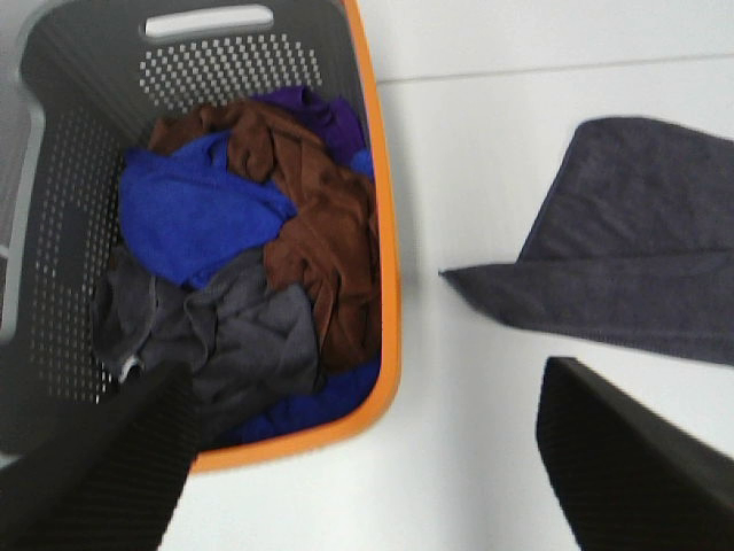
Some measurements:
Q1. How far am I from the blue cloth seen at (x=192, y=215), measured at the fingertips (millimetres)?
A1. 418 millimetres

